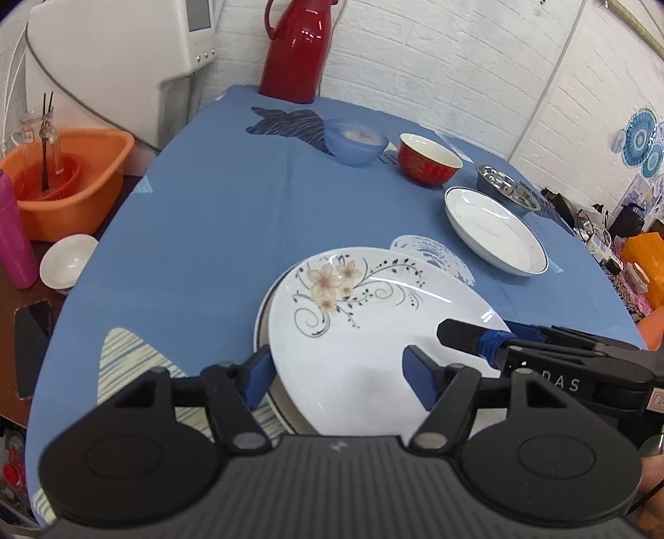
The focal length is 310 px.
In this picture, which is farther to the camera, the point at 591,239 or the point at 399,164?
the point at 591,239

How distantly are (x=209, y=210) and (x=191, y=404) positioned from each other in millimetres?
238

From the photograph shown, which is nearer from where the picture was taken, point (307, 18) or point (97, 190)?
point (97, 190)

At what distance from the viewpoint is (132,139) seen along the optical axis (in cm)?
46.3

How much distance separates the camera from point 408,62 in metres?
0.672

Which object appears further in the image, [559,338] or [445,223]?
[445,223]

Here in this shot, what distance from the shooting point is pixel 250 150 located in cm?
39.1

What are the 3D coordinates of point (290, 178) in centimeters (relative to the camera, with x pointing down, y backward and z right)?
(-12.0, -36.5, -6.4)

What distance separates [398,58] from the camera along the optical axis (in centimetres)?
66.4

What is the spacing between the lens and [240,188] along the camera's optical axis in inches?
12.61

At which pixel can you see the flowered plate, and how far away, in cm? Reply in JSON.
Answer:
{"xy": [373, 327], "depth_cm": 21.4}

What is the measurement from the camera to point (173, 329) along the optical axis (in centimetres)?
18.8

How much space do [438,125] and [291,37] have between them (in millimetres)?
501

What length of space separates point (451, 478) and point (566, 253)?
630 millimetres

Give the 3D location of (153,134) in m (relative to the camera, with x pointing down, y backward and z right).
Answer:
(-0.299, -0.513, -0.399)

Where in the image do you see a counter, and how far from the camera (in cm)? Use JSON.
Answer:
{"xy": [216, 215], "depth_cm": 28.0}

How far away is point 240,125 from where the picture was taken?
44.8 cm

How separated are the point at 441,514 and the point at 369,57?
0.869 meters

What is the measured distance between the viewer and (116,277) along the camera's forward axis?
0.197 metres
